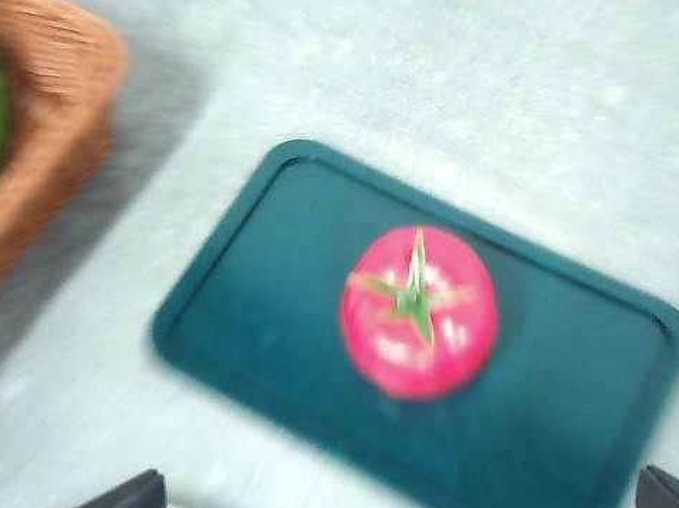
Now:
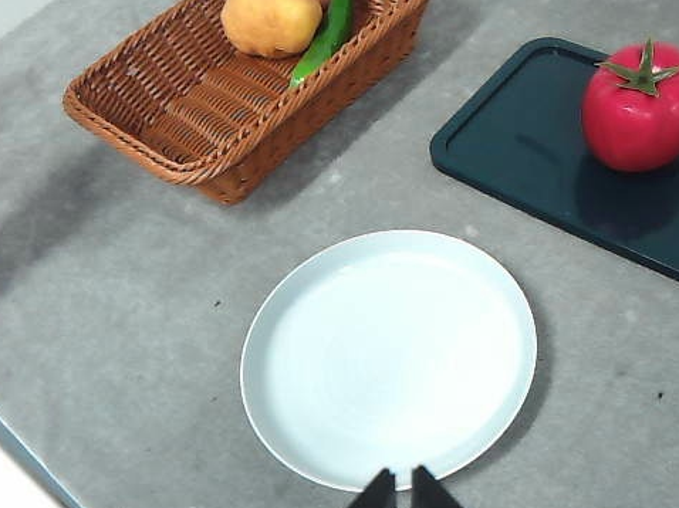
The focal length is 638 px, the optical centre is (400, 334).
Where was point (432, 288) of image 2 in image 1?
out of view
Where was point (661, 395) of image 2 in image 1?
out of view
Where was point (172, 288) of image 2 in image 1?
out of view
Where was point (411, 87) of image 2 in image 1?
[116, 215]
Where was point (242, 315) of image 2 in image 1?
out of view
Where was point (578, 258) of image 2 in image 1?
out of view
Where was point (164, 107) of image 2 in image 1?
out of view
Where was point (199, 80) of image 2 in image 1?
out of view
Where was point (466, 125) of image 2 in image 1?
[199, 292]
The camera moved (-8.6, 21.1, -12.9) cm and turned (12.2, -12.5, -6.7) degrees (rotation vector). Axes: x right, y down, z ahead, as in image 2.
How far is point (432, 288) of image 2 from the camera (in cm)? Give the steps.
In image 1: out of view, so can't triangulate
Depth by eye ≈ 42.8 cm
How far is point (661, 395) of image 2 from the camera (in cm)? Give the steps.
In image 1: out of view, so can't triangulate
Depth by eye ≈ 36.8 cm
